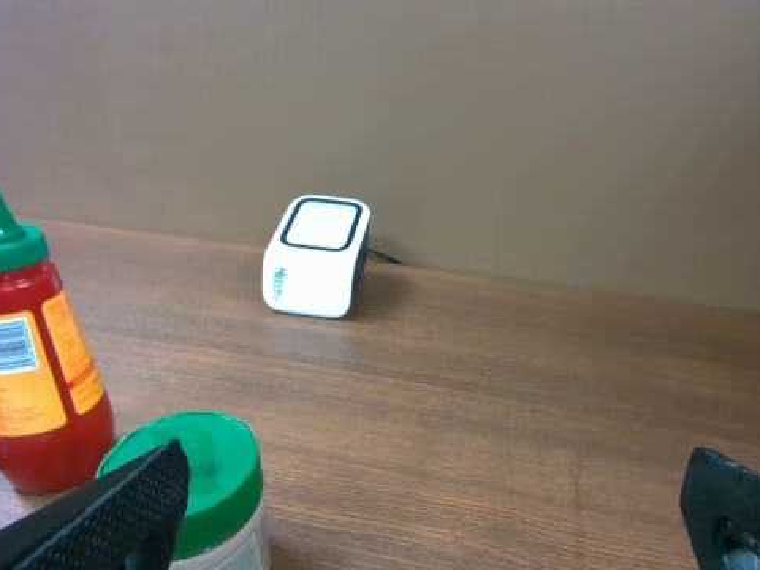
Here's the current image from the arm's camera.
Along the camera's left-right direction, which way would the jar @ <224, 537> have to move to get farther from the bottle @ <45, 412>: left or right? -> Right
If a horizontal line swept down the image from its top edge, which would it touch first, the bottle @ <45, 412> or the jar @ <224, 537>? -> The bottle
To shift a zoomed-in viewing window from the bottle @ <45, 412> over to the jar @ <224, 537>, would the window move right or left? -> Right
Sweeping your gaze down the frame from its upper edge, which would you notice first, the bottle @ <45, 412> or the jar @ <224, 537>? -> The bottle
